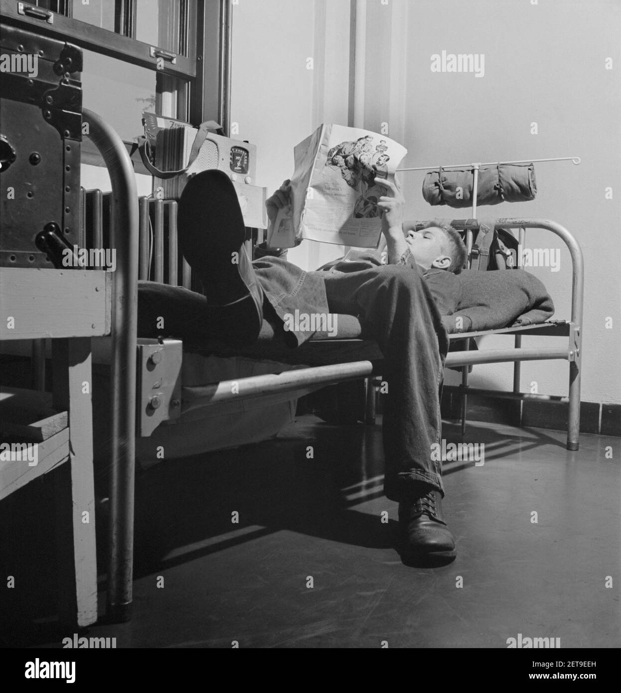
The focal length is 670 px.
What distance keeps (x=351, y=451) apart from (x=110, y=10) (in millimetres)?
1591

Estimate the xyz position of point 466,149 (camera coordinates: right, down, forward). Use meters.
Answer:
(0.64, -0.81, 2.75)

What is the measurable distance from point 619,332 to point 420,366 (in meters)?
1.49

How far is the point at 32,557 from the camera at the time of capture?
1197 millimetres

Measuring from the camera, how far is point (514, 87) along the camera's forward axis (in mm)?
2633

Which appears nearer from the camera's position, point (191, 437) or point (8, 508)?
point (8, 508)

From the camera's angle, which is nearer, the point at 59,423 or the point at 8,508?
the point at 59,423

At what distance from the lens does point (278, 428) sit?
7.72 feet

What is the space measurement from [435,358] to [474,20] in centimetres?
194

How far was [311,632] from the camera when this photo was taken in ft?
3.06

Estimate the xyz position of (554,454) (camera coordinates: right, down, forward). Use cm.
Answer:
(80, 35, 219)

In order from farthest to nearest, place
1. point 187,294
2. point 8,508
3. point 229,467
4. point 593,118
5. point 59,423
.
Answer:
1. point 593,118
2. point 229,467
3. point 8,508
4. point 187,294
5. point 59,423

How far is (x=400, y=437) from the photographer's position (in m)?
1.29

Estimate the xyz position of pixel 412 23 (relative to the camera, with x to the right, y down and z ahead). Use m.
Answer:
(0.43, -1.36, 2.82)

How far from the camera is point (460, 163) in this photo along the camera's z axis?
2.78 m

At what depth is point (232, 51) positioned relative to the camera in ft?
8.13

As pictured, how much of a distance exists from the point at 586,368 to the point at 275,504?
1.50 meters

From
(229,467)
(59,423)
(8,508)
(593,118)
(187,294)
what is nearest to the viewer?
(59,423)

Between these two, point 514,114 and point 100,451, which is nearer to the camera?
point 100,451

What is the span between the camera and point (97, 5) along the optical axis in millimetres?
2057

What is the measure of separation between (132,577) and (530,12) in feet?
8.24

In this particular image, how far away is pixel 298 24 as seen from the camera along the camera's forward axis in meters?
2.87

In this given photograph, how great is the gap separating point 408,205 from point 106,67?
54.1 inches
